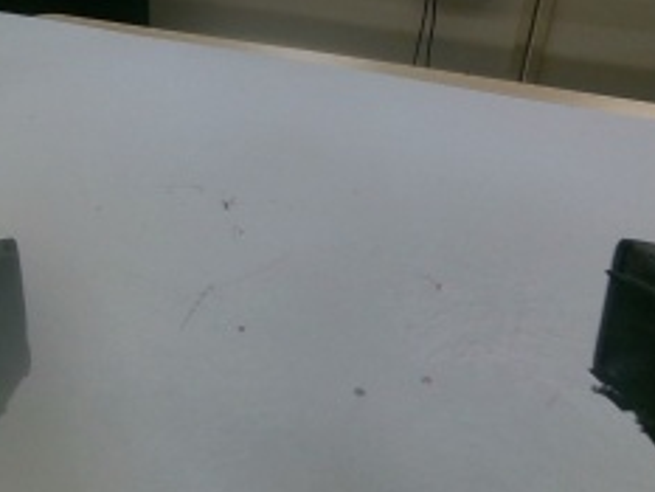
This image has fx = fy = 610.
Query: how far is it point (170, 9) to point (271, 209)
Measure in inches. Leave out the unit.
Result: 63.0
Query: how far is it point (23, 111) to point (127, 144)
Measure in inches. Leave out the unit.
Result: 3.7
Query: how far is it point (12, 125) to point (369, 203)
Measure in inches. Leave out the unit.
Result: 8.9
